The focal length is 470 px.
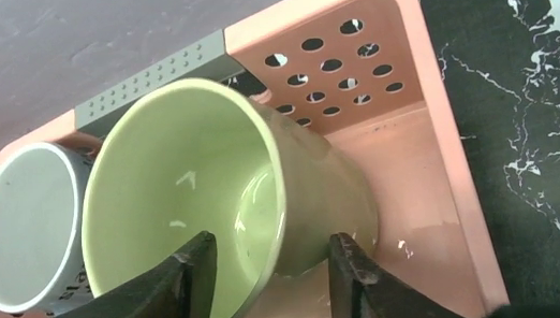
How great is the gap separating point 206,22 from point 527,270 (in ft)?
0.66

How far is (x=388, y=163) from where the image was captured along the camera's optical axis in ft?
0.68

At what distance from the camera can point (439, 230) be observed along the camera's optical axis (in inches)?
7.46

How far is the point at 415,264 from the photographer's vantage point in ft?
0.63

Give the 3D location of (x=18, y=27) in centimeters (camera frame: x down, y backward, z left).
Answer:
(-7.0, -25.6, 14.0)

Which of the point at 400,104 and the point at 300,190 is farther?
the point at 400,104

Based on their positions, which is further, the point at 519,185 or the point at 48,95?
the point at 48,95

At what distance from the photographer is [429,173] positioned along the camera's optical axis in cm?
19.7

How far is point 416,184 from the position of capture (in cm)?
19.9

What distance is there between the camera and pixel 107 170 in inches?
6.74

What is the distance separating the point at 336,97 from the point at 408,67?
0.03m

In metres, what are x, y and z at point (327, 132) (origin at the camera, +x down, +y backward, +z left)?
(-0.012, -0.224, -0.023)

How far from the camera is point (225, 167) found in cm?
19.7

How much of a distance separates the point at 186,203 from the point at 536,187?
0.463 ft

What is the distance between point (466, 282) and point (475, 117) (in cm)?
6.9

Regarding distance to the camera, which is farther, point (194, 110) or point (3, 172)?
point (3, 172)

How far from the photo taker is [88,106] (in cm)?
19.8
